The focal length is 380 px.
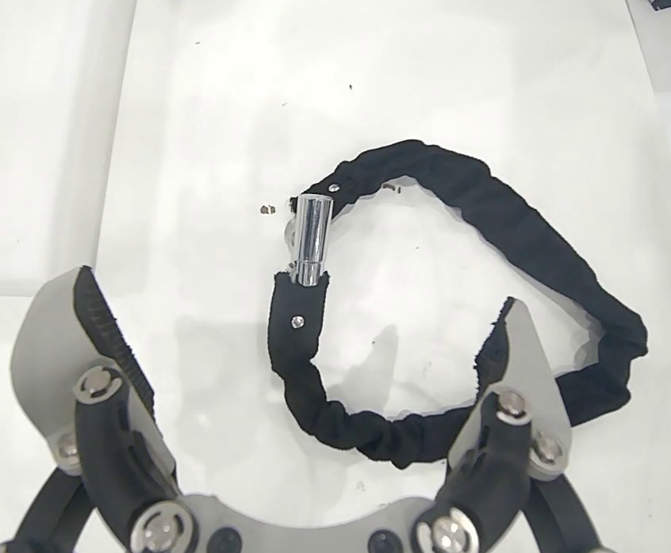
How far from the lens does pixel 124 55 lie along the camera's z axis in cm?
25.3

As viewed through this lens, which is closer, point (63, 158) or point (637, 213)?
point (63, 158)

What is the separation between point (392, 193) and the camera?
0.823ft

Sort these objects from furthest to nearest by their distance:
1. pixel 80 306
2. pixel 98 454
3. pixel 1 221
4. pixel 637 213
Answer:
pixel 637 213 > pixel 1 221 > pixel 80 306 > pixel 98 454

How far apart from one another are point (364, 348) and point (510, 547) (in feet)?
0.460

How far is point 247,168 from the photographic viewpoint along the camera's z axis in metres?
0.245

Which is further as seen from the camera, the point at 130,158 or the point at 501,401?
the point at 130,158

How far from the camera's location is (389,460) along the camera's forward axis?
202 millimetres

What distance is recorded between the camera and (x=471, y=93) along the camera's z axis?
27.2 centimetres

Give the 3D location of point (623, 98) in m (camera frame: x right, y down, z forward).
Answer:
(0.213, -0.131, 0.283)

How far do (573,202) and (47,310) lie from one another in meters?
0.296

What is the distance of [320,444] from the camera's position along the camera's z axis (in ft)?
0.706

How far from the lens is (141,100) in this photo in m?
0.247

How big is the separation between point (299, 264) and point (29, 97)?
185 millimetres

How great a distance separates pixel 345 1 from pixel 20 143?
239 millimetres

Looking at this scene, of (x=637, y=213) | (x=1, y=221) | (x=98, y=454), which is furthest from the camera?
(x=637, y=213)

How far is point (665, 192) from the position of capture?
27.1cm

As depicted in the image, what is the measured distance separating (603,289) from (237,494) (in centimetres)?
24.6

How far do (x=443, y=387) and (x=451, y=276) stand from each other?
68mm

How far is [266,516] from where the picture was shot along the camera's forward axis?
20.4 centimetres

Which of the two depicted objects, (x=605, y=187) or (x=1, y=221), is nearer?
(x=1, y=221)

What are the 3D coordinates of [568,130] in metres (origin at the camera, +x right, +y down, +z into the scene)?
(0.164, -0.103, 0.273)

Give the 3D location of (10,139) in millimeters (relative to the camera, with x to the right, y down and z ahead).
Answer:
(-183, -78, 196)
